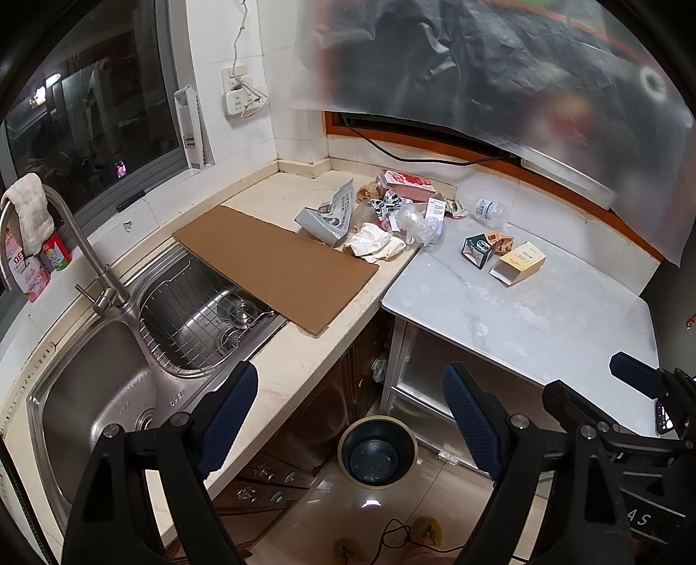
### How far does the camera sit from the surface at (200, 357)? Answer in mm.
479mm

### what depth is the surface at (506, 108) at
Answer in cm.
36.0cm

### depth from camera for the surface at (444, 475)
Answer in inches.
31.4in

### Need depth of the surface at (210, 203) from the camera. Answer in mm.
645mm

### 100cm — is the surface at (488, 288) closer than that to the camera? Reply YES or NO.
YES

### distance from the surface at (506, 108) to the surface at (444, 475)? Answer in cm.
113.6cm

